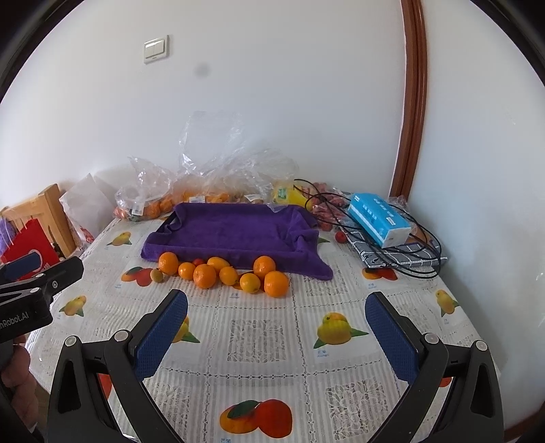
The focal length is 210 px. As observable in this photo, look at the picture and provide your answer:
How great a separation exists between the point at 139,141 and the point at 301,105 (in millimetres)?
534

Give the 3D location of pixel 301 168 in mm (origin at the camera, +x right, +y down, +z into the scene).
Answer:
(80, -201, 638)

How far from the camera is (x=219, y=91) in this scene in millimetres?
488

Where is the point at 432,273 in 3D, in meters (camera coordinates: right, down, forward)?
(0.357, 0.093, 0.375)

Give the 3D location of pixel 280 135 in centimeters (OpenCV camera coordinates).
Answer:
(1.2, -28.8, 57.6)

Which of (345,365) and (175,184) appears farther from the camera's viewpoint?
(175,184)

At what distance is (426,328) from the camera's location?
0.835 ft

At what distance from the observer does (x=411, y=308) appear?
30.0 centimetres

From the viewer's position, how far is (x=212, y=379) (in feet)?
0.678

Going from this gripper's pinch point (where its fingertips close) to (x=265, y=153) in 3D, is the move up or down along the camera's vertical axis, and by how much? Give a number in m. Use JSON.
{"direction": "up", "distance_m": 0.193}

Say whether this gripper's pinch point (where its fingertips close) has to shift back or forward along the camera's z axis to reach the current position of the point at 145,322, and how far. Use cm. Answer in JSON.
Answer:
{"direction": "back", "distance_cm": 5.7}

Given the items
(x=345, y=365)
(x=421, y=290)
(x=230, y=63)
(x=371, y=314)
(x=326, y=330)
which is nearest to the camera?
(x=371, y=314)

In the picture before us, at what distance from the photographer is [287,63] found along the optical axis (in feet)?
1.471

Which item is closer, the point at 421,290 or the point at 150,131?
the point at 421,290

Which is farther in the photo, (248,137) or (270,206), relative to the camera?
(248,137)

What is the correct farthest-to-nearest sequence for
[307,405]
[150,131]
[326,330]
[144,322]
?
[150,131] → [326,330] → [307,405] → [144,322]

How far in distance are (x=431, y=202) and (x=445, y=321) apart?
1.251 feet

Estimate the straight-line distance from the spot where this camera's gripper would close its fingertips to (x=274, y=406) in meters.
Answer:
0.174

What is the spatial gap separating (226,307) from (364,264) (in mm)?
285

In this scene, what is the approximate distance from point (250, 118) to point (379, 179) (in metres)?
0.475

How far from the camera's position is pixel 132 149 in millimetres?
557

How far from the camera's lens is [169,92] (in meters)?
0.469

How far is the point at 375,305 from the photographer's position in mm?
95

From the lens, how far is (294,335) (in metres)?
0.273

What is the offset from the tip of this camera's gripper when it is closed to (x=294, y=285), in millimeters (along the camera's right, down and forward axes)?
(31, 55, 230)

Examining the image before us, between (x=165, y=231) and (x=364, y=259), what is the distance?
45.0cm

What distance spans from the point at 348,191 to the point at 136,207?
67.8 centimetres
